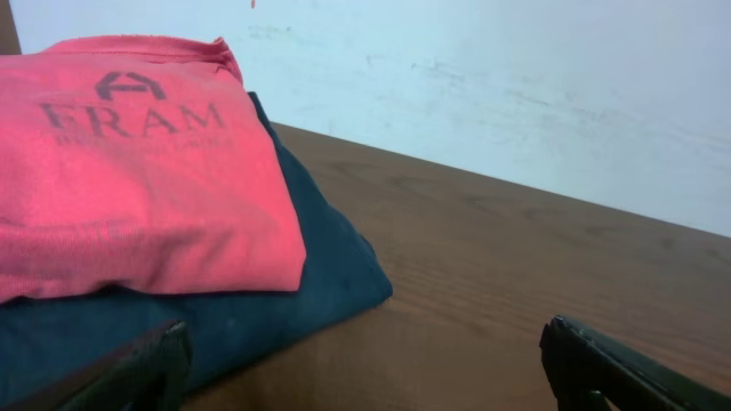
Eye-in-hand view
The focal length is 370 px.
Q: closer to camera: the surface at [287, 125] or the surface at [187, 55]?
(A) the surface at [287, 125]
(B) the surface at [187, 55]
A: B
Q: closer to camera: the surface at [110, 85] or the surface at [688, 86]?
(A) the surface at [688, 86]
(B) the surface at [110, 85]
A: B
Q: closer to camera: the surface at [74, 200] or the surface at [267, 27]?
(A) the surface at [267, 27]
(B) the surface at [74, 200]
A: B
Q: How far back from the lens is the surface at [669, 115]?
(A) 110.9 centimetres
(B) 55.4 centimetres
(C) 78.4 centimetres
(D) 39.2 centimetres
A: B
